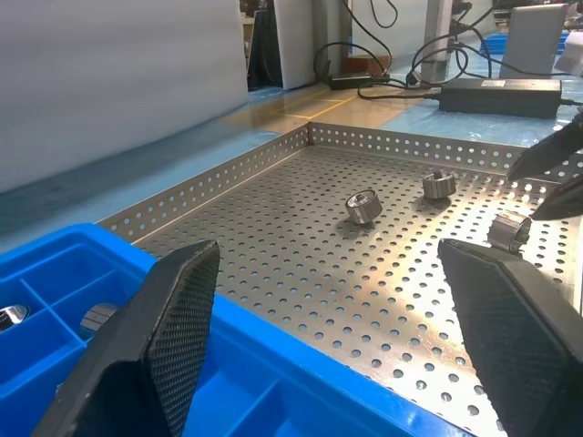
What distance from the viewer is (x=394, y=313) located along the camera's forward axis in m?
0.270

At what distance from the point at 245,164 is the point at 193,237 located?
6.13 inches

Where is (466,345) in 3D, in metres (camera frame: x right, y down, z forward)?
(0.045, 0.032, 0.090)

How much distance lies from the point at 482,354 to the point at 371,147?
0.516 m

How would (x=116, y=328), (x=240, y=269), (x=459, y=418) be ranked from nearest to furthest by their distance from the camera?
(x=116, y=328) → (x=459, y=418) → (x=240, y=269)

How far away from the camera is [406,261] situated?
324 millimetres

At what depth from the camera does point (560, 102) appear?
0.661m

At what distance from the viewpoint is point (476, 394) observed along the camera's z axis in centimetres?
20.8

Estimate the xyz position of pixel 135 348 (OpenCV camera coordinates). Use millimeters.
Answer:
(-27, 22, 61)

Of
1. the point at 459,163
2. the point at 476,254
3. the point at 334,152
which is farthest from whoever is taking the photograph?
the point at 334,152

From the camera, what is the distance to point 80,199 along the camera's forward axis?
1.660 feet

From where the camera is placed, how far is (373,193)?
1.251ft

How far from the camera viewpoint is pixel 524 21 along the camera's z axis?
85.1 centimetres

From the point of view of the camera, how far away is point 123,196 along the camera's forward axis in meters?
0.505

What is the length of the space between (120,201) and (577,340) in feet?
1.693

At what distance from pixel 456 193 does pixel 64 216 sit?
500mm

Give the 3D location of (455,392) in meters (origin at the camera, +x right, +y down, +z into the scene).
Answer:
(0.099, 0.104, 0.211)

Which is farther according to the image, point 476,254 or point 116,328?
point 476,254

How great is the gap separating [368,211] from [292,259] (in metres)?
0.096

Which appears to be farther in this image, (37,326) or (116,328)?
(37,326)

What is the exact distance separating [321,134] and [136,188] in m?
0.313

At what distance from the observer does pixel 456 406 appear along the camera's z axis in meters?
0.203

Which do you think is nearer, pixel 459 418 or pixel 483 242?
pixel 459 418
